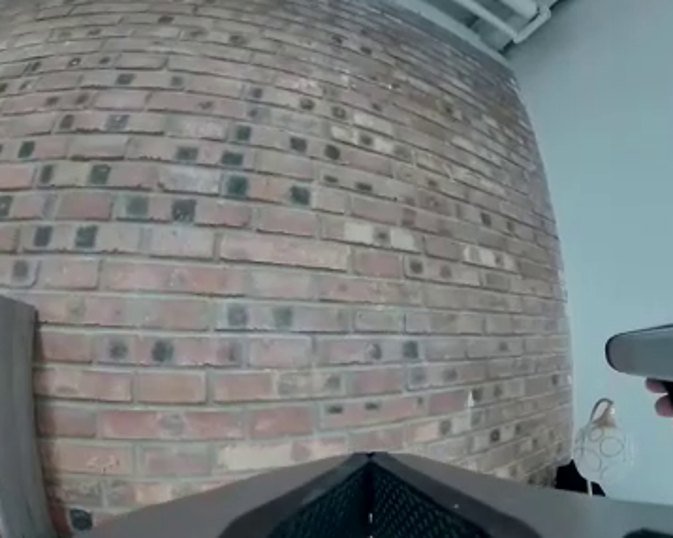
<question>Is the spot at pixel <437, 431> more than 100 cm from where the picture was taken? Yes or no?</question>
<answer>No.</answer>
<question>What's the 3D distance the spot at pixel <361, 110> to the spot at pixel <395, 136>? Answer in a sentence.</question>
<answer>The estimated distance from the spot at pixel <395, 136> to the spot at pixel <361, 110> is 10 cm.</answer>
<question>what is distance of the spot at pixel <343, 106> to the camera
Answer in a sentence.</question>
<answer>From where the picture was taken, the spot at pixel <343, 106> is about 65 cm away.</answer>
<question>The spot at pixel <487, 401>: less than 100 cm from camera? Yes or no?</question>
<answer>Yes.</answer>
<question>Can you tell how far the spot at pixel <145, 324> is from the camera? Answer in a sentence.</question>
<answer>The spot at pixel <145, 324> lies at roughly 40 cm from the camera.</answer>
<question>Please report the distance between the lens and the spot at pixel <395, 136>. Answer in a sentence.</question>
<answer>The range from the camera to the spot at pixel <395, 136> is 69 cm.</answer>
